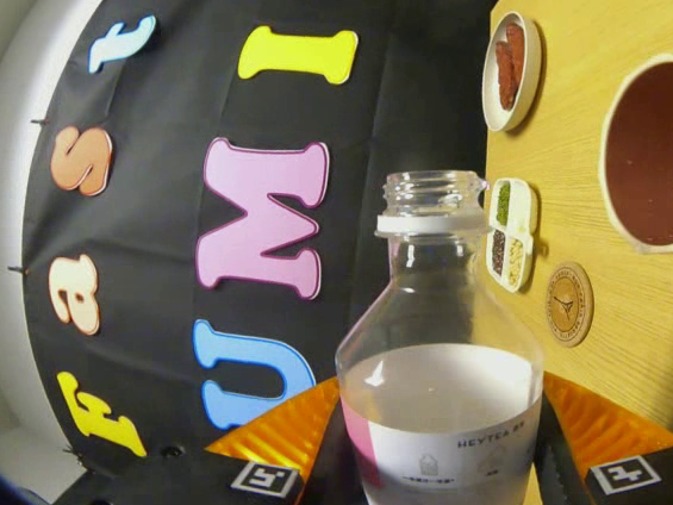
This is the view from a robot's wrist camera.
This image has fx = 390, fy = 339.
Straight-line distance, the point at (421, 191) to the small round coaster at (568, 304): 334 mm.
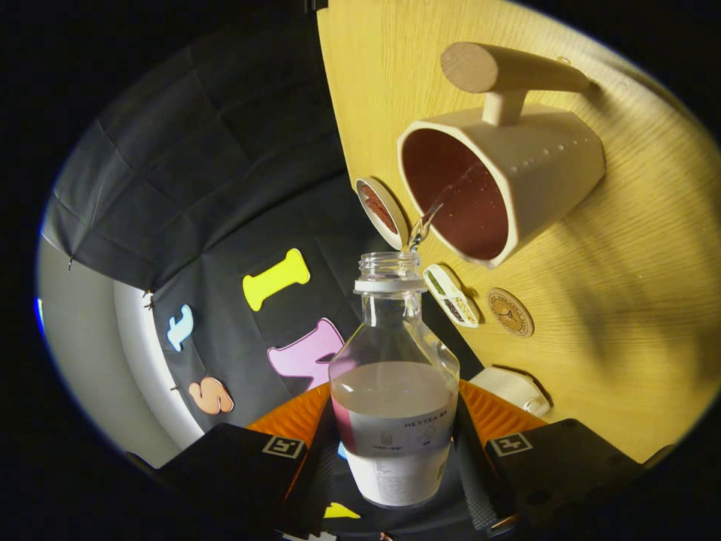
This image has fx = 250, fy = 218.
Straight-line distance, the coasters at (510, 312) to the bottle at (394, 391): 318 mm.
